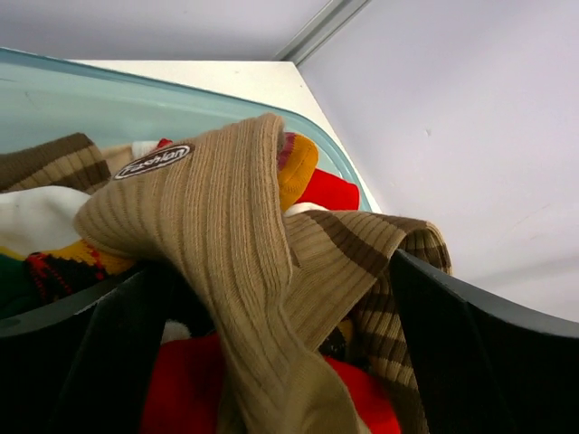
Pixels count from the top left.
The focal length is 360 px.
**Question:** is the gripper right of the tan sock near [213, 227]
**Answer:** yes

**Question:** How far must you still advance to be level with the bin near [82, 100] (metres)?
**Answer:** 0.072

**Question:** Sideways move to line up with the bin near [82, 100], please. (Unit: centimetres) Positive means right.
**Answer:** -9.7

